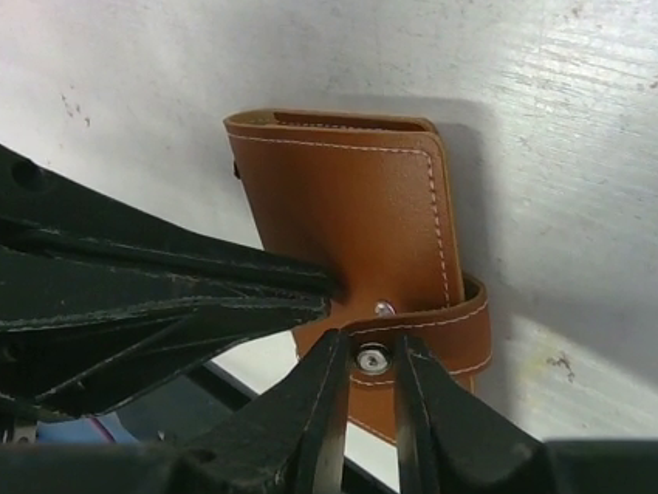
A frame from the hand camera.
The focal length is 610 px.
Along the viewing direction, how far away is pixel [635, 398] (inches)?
It's about 5.4 in away.
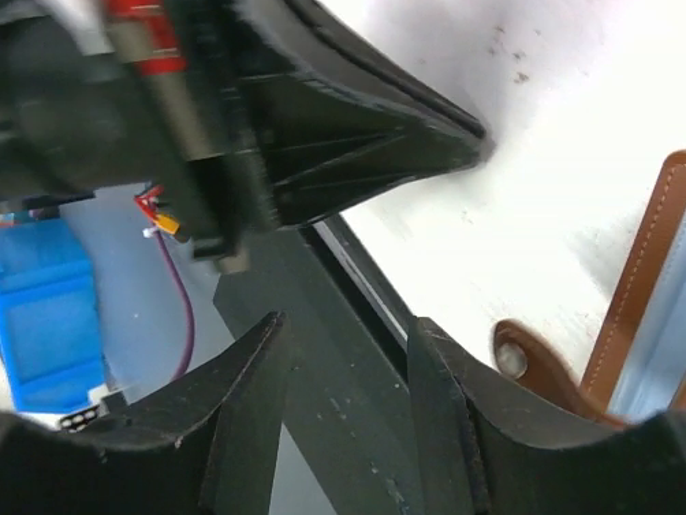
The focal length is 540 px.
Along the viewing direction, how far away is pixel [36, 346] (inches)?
It's about 26.3 in away.
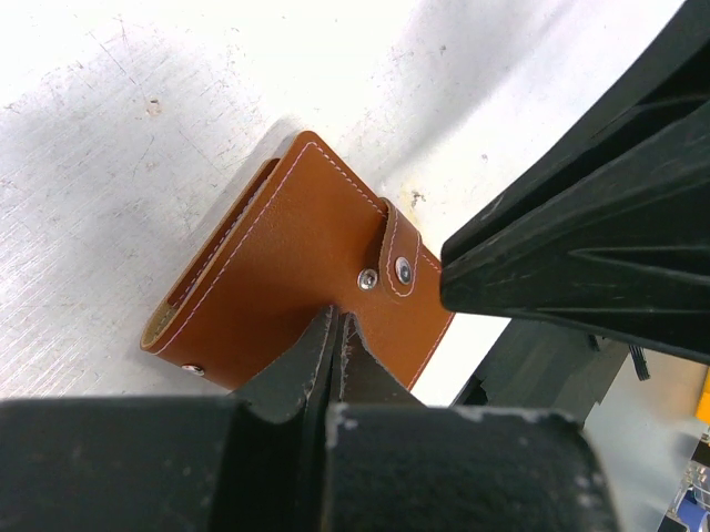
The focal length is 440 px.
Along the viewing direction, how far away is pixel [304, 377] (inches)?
It's about 3.5 in away.
